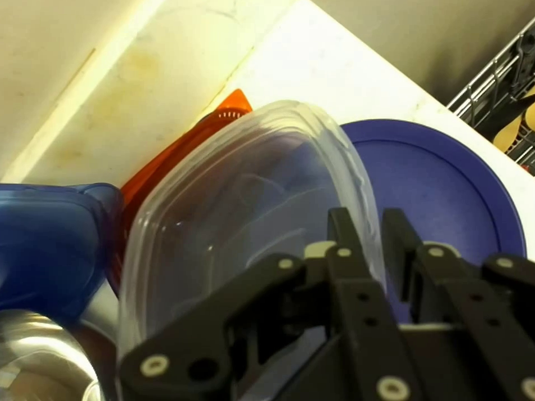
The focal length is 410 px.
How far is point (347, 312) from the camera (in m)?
0.092
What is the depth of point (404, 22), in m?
0.585
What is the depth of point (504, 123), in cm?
66.9
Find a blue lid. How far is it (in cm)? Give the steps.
Position in the image: (434, 180)
Edge pixels: (345, 125), (525, 248)
Size in the image = sqrt((525 - 345)^2 + (248 - 125)^2) = 218 px
Physical size: about 14.5 cm
Depth = focal length * physical size / size in the image = 410 * 14.5 / 218 = 27.3 cm
